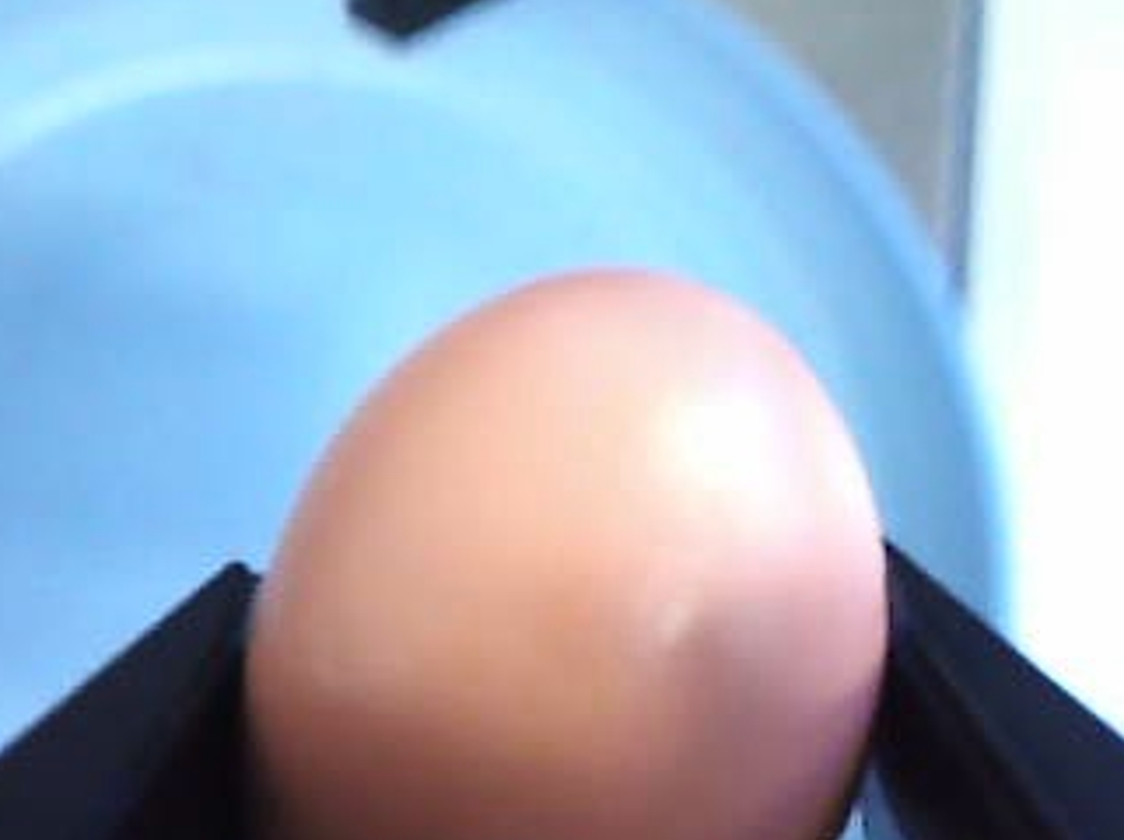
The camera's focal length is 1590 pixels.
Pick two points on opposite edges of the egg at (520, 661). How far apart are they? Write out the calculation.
Real size ≈ 3.9 cm
Endpoints: (250, 661), (880, 661)
Size in the image = 880 - 250 = 630 px
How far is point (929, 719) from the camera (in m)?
0.098
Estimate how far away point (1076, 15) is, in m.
0.380
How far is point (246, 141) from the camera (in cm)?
32.5
